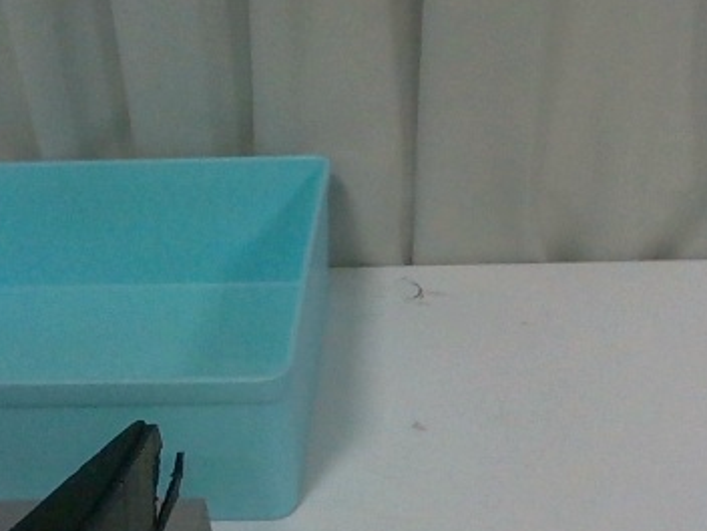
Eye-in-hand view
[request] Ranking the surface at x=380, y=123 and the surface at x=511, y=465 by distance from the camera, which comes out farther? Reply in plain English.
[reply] The surface at x=380, y=123 is further away.
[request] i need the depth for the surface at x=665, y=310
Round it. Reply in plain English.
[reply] Approximately 56 cm.
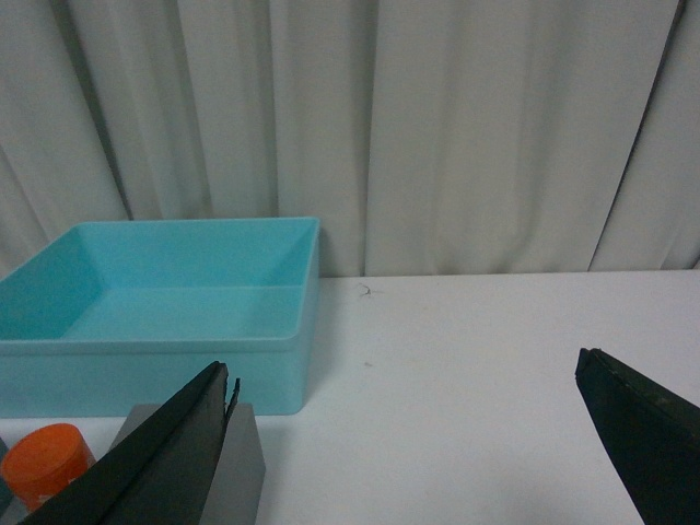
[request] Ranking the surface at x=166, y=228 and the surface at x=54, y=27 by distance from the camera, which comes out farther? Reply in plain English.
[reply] The surface at x=166, y=228 is further away.
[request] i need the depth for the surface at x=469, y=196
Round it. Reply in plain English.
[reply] Approximately 55 cm.
